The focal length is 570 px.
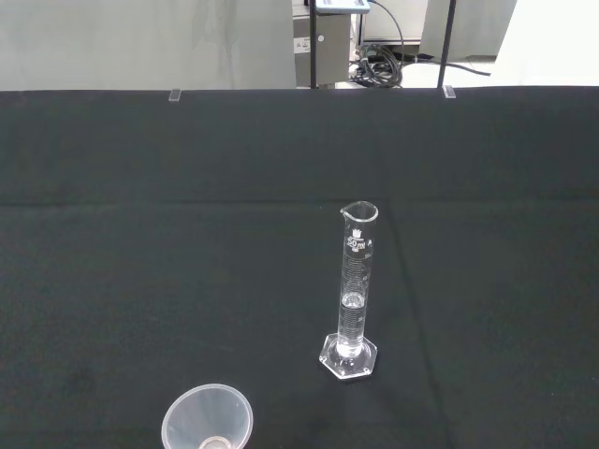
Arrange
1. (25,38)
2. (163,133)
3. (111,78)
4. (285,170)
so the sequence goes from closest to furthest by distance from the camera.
1. (285,170)
2. (163,133)
3. (25,38)
4. (111,78)

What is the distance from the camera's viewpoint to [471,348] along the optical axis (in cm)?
61.4

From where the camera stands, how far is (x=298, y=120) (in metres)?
0.979

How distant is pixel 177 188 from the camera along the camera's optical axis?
2.707 feet

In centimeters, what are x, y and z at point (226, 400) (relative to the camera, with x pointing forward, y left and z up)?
(41.5, 5.5, -12.7)

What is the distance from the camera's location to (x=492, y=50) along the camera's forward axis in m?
2.246

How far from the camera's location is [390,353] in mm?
608

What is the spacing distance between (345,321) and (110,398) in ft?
0.795

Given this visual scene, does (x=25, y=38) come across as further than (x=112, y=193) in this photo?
Yes

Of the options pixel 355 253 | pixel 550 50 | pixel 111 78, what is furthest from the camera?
pixel 111 78

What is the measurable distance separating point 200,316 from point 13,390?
7.71 inches

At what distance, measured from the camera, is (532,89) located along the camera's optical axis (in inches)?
42.26

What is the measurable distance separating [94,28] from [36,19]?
0.178 m

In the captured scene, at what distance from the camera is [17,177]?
84.2 centimetres

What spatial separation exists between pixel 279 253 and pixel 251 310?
0.099 meters

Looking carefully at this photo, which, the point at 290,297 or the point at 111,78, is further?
the point at 111,78

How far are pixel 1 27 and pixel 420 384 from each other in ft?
5.900

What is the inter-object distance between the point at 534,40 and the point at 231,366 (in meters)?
1.180

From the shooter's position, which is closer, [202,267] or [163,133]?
[202,267]

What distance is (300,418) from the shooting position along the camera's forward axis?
0.549 m

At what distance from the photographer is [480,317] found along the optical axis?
25.47 inches

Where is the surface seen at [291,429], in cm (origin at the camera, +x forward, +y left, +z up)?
(54.0, 1.0, -19.3)

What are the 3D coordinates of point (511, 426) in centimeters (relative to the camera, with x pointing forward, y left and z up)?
(54.7, -19.8, -19.1)
